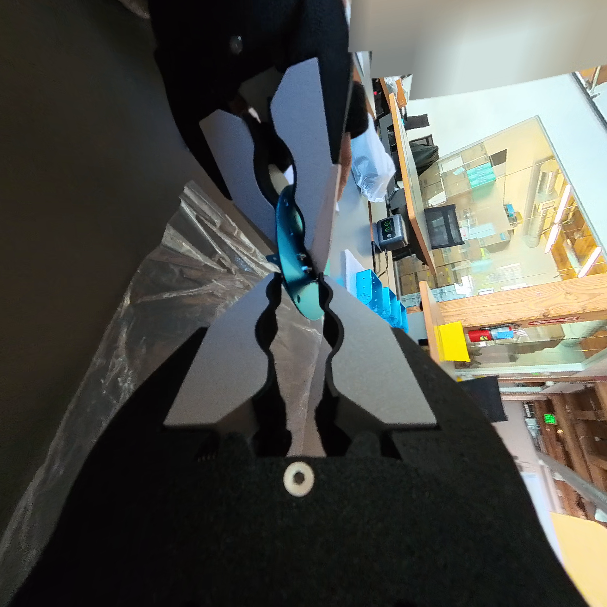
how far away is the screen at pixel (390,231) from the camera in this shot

about 62 cm

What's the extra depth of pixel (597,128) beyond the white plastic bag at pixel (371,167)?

about 295 cm

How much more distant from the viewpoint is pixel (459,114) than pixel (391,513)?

about 472 cm

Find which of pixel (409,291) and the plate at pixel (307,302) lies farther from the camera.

pixel (409,291)

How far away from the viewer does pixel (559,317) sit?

about 202 cm

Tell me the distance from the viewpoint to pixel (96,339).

about 12 cm

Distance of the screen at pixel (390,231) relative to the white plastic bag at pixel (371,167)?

about 16 cm

